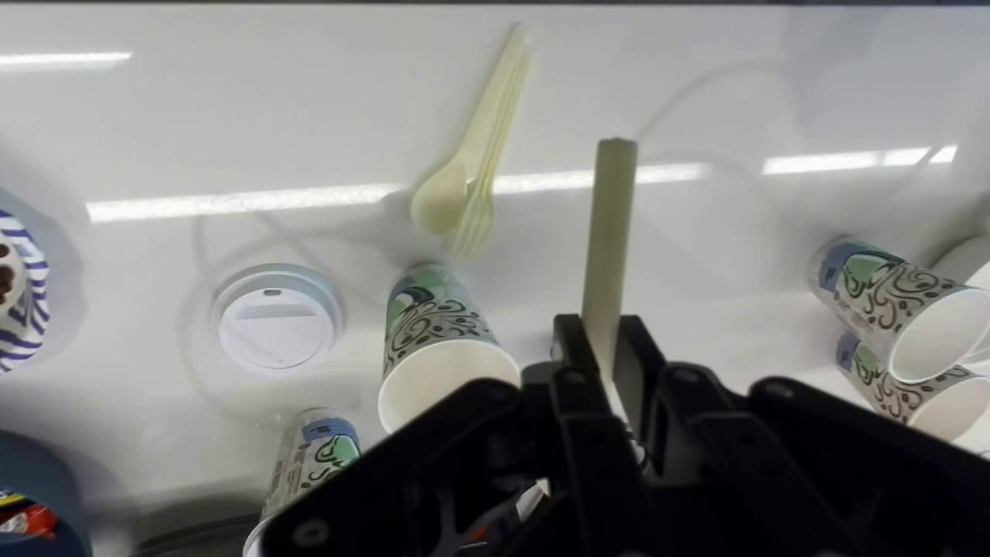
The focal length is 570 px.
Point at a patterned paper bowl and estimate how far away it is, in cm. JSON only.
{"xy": [25, 316], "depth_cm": 34.1}
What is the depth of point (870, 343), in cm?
44.6
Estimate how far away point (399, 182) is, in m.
0.380
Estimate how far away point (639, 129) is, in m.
0.400
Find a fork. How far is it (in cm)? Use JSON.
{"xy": [472, 230], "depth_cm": 40.9}
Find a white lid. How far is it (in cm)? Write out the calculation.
Location: (276, 308)
Endpoints: (264, 265), (293, 370)
Span in the image = √((293 − 264)² + (370 − 265)²) = 109 px
Actual span ≈ 8.1 cm
Depth = focal length × actual span ÷ span in the image = 570 × 8.1 ÷ 109 = 42.4 cm
